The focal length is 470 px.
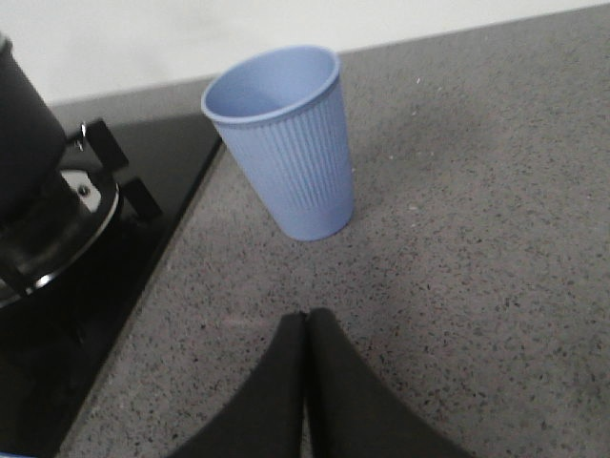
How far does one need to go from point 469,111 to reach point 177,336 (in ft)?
0.91

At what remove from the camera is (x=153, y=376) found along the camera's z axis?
0.879 feet

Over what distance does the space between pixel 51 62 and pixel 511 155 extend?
1.868ft

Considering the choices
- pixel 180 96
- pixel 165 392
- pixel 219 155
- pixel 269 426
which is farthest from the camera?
pixel 180 96

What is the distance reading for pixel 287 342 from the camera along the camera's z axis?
0.09 meters

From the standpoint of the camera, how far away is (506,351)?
0.740ft

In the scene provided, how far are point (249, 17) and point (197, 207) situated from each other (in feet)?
0.84

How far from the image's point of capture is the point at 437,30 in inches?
19.46

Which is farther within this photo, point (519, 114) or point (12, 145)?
point (519, 114)

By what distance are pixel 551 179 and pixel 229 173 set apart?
0.25 m

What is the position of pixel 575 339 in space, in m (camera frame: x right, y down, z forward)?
(0.125, 0.056, 0.221)

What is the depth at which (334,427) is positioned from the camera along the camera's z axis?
6.7 cm

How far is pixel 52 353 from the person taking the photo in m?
0.29

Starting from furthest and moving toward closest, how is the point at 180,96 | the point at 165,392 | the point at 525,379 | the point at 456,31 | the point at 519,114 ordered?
the point at 180,96 > the point at 456,31 > the point at 519,114 > the point at 165,392 > the point at 525,379

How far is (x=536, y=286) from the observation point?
9.71 inches

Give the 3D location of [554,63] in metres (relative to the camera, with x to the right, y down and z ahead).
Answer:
(0.206, -0.130, 0.395)

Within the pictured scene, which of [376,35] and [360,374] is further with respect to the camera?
[376,35]

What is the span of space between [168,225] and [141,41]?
0.31m

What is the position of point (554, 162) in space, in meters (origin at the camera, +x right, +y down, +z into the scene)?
(0.162, -0.037, 0.310)

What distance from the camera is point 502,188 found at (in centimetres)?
30.4

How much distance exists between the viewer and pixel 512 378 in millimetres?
216

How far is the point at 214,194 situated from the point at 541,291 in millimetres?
252

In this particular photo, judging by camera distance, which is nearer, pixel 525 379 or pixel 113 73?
pixel 525 379
